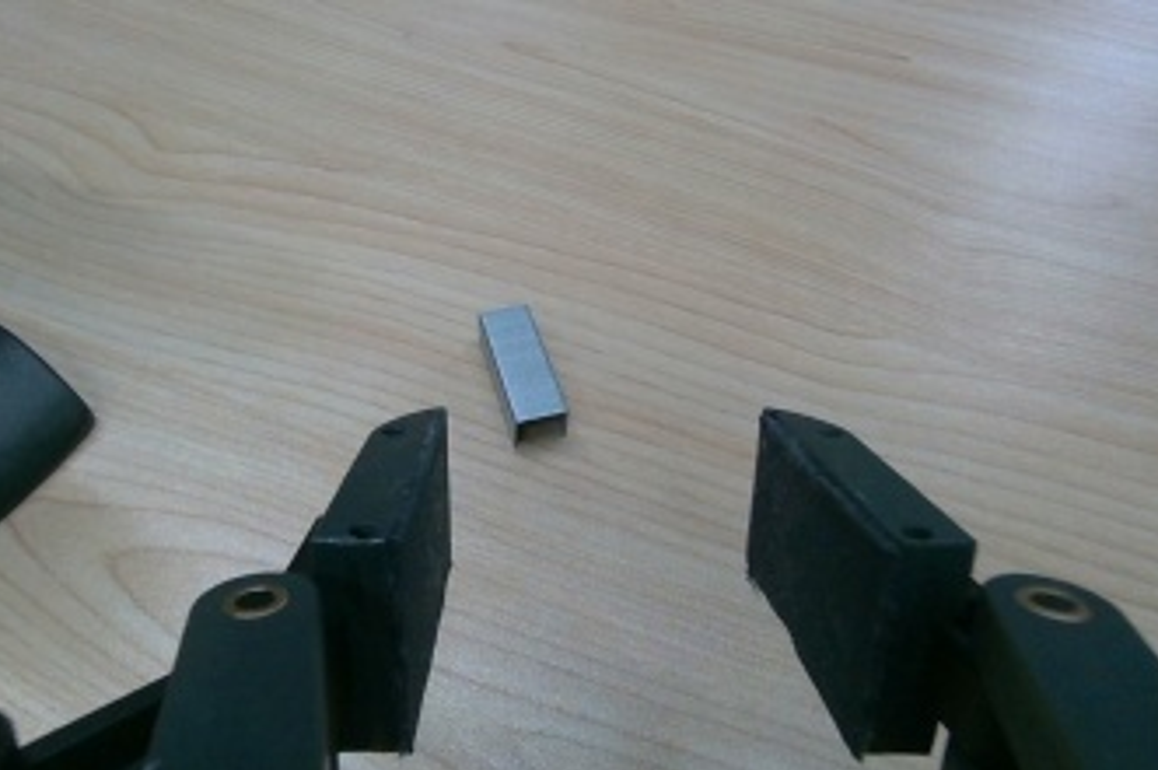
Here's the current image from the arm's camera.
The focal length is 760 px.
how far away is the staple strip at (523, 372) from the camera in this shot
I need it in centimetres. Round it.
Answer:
Roughly 18cm
